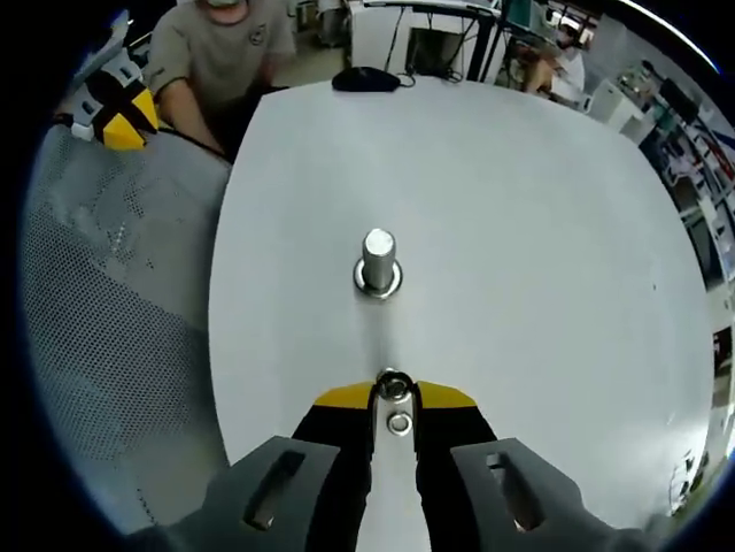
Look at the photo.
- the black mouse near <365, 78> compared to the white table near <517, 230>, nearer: the white table
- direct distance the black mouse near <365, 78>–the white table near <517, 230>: 33 cm
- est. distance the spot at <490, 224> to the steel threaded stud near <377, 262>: 15 cm
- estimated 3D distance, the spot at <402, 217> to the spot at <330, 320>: 11 cm
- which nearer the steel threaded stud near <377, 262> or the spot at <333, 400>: the spot at <333, 400>
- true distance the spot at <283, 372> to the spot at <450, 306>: 15 cm
